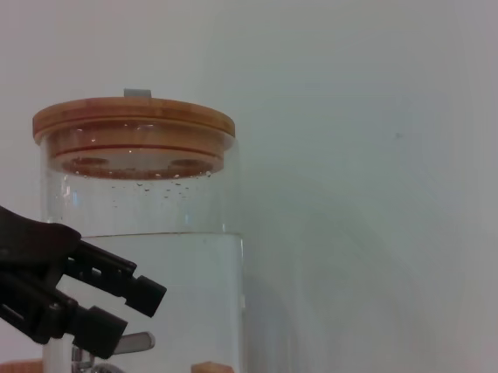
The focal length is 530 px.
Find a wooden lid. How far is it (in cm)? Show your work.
Location: (68, 113)
Endpoints: (33, 122), (224, 114)
Size in pixels = √((224 - 33)² + (122 - 114)²) = 191 px
Physical size ≈ 13.3 cm
Depth = focal length × physical size / size in pixels = 530 × 13.3 / 191 = 36.9 cm
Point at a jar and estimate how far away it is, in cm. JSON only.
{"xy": [141, 170], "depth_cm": 36.6}
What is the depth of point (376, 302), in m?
0.46
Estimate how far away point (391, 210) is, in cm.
45.2
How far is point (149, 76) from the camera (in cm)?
61.5
